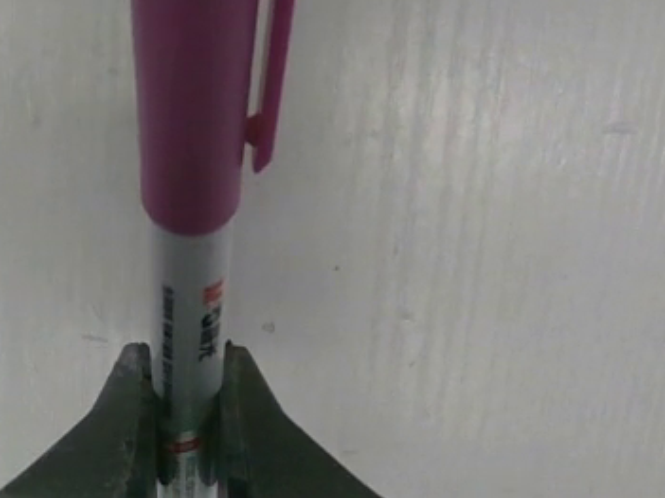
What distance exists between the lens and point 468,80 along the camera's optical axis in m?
0.172

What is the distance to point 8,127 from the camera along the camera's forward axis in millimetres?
164

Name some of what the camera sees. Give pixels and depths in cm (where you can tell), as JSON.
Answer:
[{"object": "pen", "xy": [186, 298], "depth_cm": 11.9}, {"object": "clipped plastic cap", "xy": [201, 10]}]

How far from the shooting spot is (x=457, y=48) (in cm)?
17.0

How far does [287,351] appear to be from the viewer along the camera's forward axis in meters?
0.185

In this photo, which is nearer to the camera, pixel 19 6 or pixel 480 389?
pixel 19 6

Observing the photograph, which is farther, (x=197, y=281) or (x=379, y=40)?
(x=379, y=40)

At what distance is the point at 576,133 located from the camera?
177mm

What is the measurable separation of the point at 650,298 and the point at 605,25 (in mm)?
59

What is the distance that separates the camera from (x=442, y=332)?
18.7cm

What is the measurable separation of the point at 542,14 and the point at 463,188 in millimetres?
37

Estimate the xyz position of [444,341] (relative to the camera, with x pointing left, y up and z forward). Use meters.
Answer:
(-0.024, -0.021, 0.187)

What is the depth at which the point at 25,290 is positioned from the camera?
0.573 ft

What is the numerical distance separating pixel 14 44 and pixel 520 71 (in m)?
0.103

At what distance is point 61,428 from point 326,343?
0.066 meters

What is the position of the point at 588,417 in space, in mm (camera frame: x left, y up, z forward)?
(-57, -38, 196)

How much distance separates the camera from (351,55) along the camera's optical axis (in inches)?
6.61
